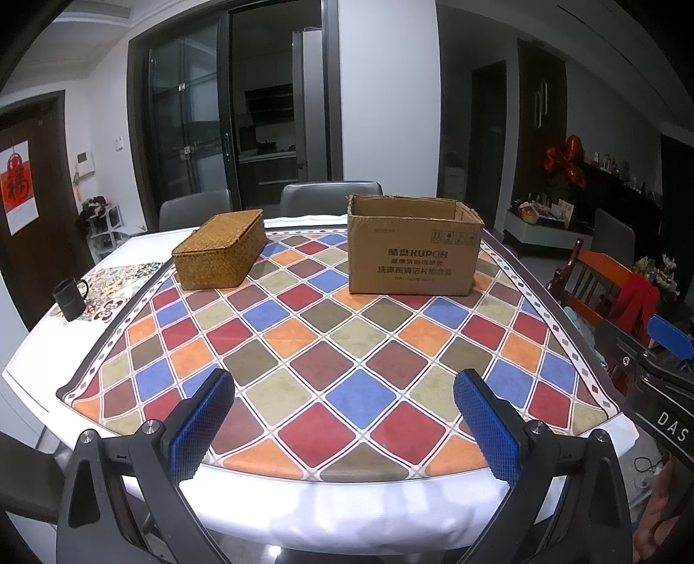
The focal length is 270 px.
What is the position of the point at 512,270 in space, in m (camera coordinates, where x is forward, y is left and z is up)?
(0.564, -0.417, 0.062)

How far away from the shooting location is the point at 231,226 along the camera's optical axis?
58.5cm

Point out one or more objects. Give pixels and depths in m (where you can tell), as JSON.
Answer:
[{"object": "open brown cardboard box", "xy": [414, 256], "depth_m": 0.441}, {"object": "chequered mat", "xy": [338, 347], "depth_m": 0.386}, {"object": "dark mug", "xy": [70, 297]}, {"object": "closed woven wicker box", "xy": [221, 250], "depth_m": 0.482}]

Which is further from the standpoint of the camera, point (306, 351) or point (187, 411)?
point (306, 351)

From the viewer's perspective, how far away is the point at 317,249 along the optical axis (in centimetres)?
67.0

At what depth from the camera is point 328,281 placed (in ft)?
1.767

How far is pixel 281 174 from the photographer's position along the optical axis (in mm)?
3324

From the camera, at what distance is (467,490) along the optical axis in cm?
19.9

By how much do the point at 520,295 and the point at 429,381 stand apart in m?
0.323

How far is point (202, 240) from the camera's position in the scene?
52.7 centimetres

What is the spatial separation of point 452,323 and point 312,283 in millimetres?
280

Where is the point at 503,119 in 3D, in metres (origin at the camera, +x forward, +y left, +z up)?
(2.047, -1.747, 1.920)

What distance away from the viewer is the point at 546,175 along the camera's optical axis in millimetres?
1958

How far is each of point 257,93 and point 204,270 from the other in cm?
363.2

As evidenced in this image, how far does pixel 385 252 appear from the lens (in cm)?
44.1

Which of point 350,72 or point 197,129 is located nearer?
point 350,72

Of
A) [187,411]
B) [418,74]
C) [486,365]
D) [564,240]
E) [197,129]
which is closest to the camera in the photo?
[187,411]

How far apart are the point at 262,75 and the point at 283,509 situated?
410.8cm
